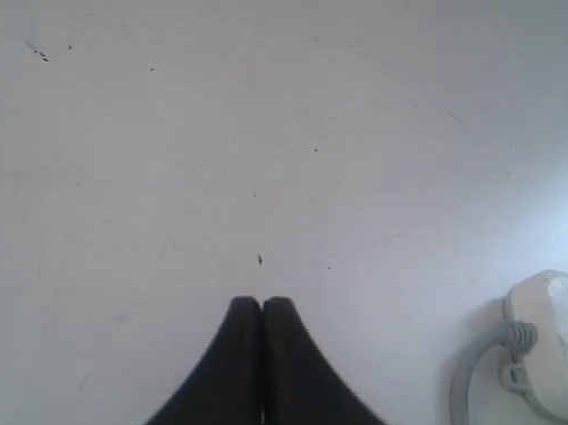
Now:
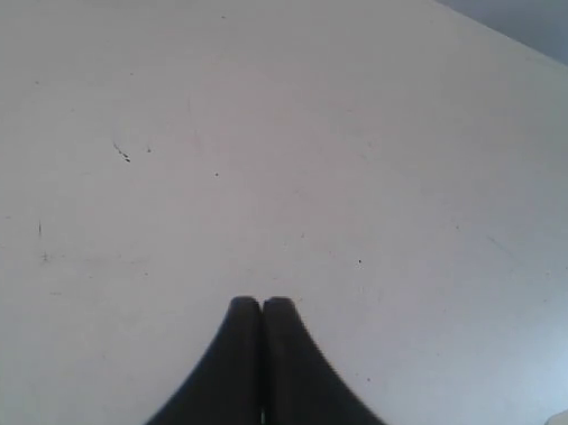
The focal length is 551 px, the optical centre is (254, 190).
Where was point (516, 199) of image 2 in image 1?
[476, 73]
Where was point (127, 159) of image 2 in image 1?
[44, 59]
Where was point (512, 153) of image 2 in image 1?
[471, 25]
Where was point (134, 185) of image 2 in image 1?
[55, 87]
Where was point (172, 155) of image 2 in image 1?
[97, 51]
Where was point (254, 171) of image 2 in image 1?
[193, 63]
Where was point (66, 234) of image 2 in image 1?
out of view
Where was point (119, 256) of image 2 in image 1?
[46, 166]
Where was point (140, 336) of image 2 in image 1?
[78, 249]
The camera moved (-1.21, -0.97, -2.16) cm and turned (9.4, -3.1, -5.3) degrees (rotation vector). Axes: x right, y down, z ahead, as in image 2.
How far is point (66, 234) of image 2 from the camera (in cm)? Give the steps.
Match in image 1: out of view, so can't triangulate
Depth by eye ≈ 25.4 cm
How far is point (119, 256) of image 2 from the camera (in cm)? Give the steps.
Match in image 1: (46, 166)
Lens distortion: small
With the camera's turn undone = (46, 166) rotated by (-9.4, 3.1, 5.3) degrees = (78, 239)
Disparity in x = 78 − 119 = -41 px
Pixels from centre = 78 − 254 = -176 px
Depth = (focal length × move right − pixels from centre × move ahead) / disparity = (551 × (-1.21) − (-176) × (-2.16)) / (-41) = (-666.71 − 380.16) / (-41) = -1046.87 / (-41) = 25.5 cm
